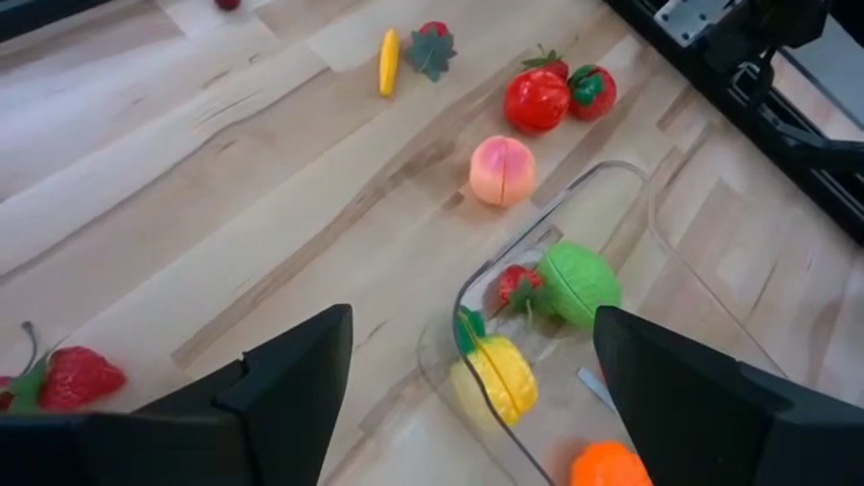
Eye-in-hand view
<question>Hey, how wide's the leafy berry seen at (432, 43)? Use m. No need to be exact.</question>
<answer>0.04 m</answer>
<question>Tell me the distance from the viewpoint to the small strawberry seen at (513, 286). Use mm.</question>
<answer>312 mm</answer>
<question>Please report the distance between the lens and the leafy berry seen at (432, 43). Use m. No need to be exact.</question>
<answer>0.36 m</answer>
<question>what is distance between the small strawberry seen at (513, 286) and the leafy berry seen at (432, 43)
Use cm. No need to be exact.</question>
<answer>21 cm</answer>
